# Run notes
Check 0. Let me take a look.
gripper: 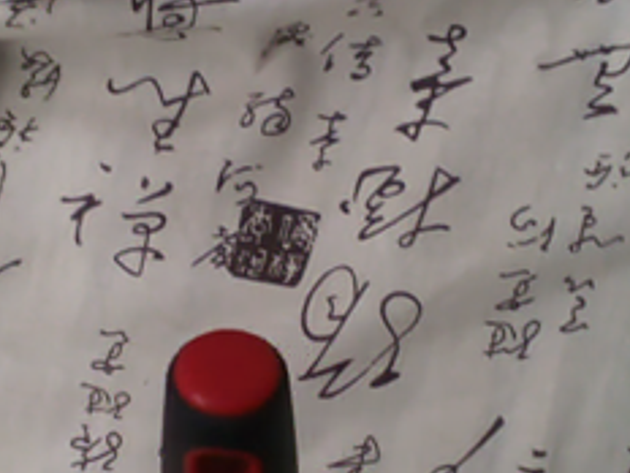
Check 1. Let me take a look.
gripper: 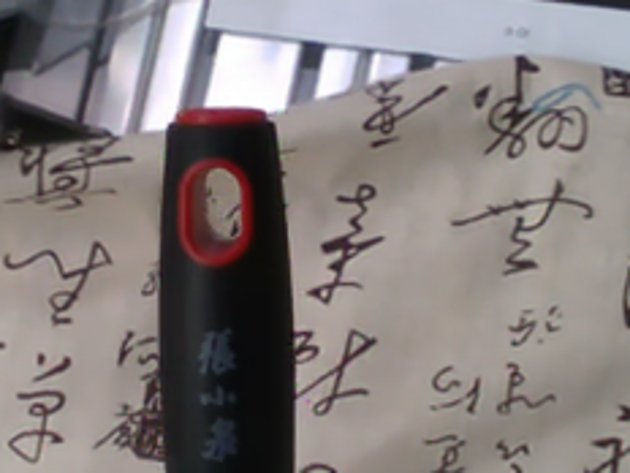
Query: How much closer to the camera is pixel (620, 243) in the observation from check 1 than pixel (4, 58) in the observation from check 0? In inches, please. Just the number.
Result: 2.6
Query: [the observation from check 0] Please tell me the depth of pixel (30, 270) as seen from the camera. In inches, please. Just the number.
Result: 18.7
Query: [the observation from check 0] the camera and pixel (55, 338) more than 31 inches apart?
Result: no
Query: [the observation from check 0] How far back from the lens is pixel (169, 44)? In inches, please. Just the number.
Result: 18.6
